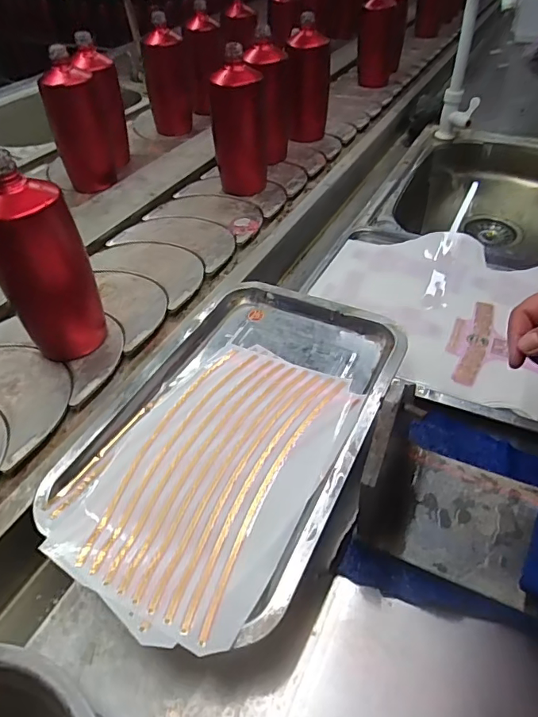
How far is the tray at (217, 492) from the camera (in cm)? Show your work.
Edges: (297, 293), (135, 639)
True size ≈ 31.8 cm
Size in pixels = sqrt((297 - 135)^2 + (639 - 293)^2) = 382 px
Focal length ≈ 490 px
Distance from the camera = focal length * true size / size in pixels = 490 * 31.8 / 382 = 40.8 cm
